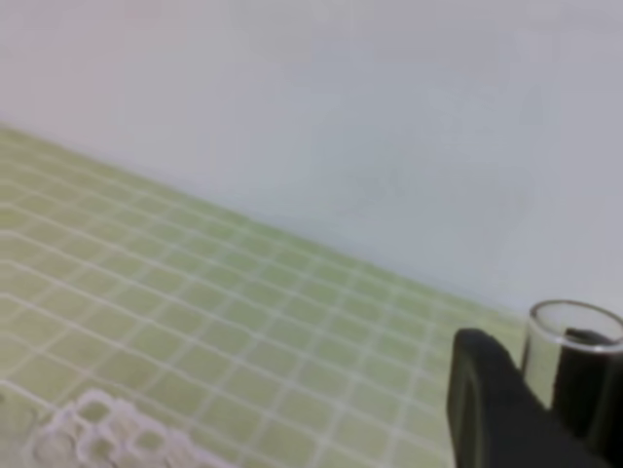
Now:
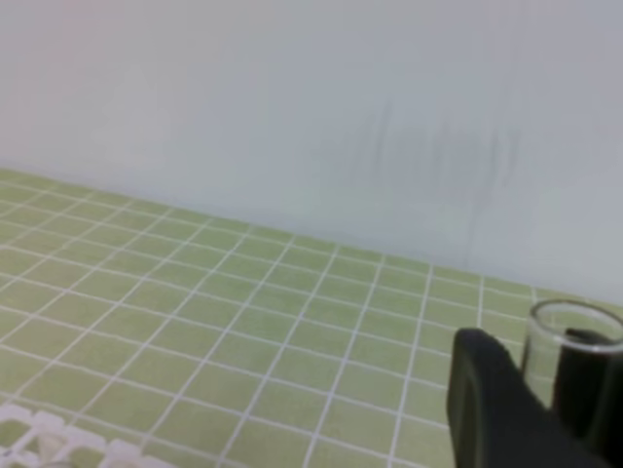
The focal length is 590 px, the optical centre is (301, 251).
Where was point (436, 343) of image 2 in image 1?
[433, 368]
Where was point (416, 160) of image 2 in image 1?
[439, 200]
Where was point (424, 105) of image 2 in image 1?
[453, 156]
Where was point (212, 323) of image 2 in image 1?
[246, 326]
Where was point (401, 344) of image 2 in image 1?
[403, 365]
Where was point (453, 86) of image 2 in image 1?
[480, 143]
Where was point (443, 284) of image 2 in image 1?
[449, 312]
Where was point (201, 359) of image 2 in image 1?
[234, 357]
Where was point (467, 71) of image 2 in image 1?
[494, 133]
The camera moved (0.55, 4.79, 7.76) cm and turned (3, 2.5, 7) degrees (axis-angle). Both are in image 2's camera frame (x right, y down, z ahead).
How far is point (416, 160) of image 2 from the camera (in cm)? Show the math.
In image 1: (439, 200)
Lens distortion: small
With the camera's turn undone = (439, 200) rotated by (-3, -2.5, -7) degrees = (406, 217)
Disparity in y = 217 - 160 = 57 px
Pixels from centre = 217 - 251 = -34 px
Depth = (focal length · move down - pixels from centre · move ahead) / disparity = (590 · 4.79 - (-34) · 7.76) / 57 = (2826.1 - (-263.84)) / 57 = 3089.94 / 57 = 54.2 cm
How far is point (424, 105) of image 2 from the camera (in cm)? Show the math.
In image 1: (453, 156)
Lens distortion: small
With the camera's turn undone = (453, 156) rotated by (-3, -2.5, -7) degrees = (414, 172)
Disparity in y = 172 - 105 = 67 px
Pixels from centre = 172 - 251 = -79 px
Depth = (focal length · move down - pixels from centre · move ahead) / disparity = (590 · 4.79 - (-79) · 7.76) / 67 = (2826.1 - (-613.04)) / 67 = 3439.14 / 67 = 51.3 cm
